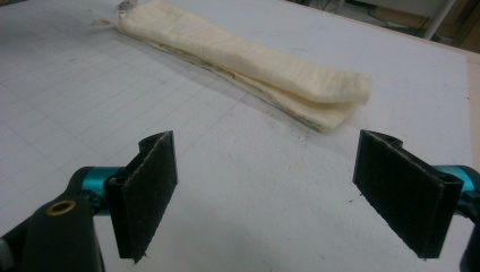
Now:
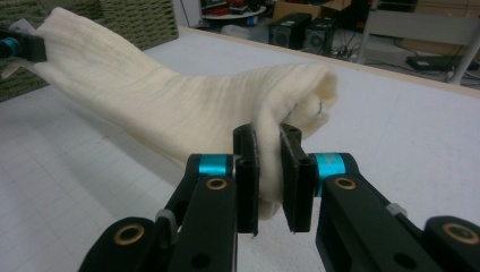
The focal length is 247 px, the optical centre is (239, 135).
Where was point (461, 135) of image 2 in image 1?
[418, 74]
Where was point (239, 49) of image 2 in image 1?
out of view
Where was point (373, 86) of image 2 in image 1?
[346, 31]
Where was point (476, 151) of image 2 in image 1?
[428, 86]
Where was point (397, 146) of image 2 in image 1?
hidden
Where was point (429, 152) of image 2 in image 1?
[391, 86]
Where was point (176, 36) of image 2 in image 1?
out of view
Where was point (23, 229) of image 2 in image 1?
out of view
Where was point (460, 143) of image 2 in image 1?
[417, 80]
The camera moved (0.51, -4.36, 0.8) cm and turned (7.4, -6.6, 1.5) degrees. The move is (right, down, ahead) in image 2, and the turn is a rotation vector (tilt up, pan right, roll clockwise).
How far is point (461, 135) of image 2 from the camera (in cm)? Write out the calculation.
In image 1: (418, 74)
Lens distortion: small
With the camera's turn undone = (418, 74) rotated by (-7.4, 6.6, -1.5) degrees = (459, 97)
Parallax in y = 97 - 135 = -38 px
Pixels from centre = 97 - 135 = -38 px
Depth = (focal length * move down - pixels from centre * move ahead) / parallax = (247 * (-4.36) - (-38) * 0.8) / (-38) = (-1076.92 - (-30.4)) / (-38) = -1046.52 / (-38) = 27.5 cm
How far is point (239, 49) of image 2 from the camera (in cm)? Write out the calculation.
In image 1: out of view, so can't triangulate
Estimated depth ≈ 49.6 cm
